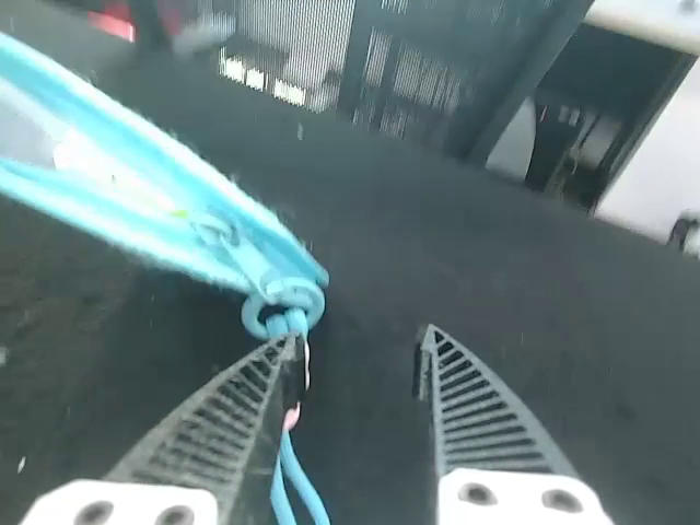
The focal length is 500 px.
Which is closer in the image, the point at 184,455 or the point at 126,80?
the point at 184,455

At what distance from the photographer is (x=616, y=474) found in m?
0.251

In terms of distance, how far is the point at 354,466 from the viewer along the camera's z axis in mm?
234

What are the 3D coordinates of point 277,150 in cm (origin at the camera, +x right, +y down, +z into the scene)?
(-5.4, -8.7, 40.7)

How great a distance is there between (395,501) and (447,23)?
14.96 inches

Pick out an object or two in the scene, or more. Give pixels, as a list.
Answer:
- zip slider [279,306]

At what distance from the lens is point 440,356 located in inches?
4.63

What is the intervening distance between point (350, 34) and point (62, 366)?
38.0 centimetres

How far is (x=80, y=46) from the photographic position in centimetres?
48.3

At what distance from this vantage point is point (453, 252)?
350 mm

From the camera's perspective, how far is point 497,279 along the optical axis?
337mm

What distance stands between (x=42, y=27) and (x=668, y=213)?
1.243 meters

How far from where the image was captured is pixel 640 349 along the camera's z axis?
31.1 centimetres

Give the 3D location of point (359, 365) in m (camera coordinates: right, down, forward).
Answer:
(0.009, 0.060, 0.273)

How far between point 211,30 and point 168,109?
16.3 cm

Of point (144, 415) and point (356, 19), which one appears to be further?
point (356, 19)

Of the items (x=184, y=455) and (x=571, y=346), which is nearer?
(x=184, y=455)

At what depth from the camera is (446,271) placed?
33.5cm
